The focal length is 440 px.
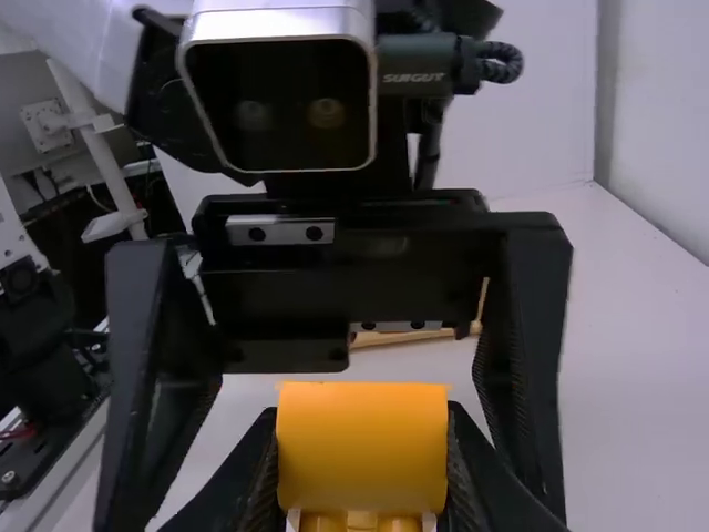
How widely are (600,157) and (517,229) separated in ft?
2.567

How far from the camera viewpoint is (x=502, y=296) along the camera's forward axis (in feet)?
0.416

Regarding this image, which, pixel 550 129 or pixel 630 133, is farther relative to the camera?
pixel 550 129

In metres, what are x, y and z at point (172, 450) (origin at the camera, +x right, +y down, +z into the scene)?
(-0.051, 0.050, 0.121)

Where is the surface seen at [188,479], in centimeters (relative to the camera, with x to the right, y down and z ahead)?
(-15.1, 18.9, 39.0)

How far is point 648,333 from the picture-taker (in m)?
0.427

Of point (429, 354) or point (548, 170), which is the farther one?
point (548, 170)

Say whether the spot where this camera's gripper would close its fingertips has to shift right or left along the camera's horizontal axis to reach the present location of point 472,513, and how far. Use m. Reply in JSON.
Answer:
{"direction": "right", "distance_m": 0.017}

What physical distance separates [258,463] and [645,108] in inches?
30.06

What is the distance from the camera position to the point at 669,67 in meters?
0.560

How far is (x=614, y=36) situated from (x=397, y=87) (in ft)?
2.531

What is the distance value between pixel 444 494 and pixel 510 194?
2.615 feet

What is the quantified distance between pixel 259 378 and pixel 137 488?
15.93 inches

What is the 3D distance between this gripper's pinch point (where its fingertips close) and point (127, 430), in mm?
55

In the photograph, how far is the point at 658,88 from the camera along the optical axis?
23.20 inches

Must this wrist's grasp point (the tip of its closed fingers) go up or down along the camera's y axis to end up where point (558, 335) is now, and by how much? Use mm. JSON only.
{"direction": "up", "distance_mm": 18}

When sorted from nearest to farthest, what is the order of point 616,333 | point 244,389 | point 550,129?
point 616,333, point 244,389, point 550,129

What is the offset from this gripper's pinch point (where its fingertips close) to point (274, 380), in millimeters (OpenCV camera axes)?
(-92, 88, 393)

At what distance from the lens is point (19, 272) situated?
14.15 inches

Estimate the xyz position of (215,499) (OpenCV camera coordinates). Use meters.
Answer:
(-0.019, 0.031, 0.058)

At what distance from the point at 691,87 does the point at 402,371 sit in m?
0.491

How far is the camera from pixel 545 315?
114 millimetres

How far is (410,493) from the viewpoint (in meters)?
0.082

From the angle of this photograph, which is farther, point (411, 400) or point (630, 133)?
point (630, 133)

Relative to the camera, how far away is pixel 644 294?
0.480m

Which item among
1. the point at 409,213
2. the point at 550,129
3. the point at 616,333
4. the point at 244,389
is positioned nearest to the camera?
the point at 409,213

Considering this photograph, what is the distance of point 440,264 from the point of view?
0.459 feet
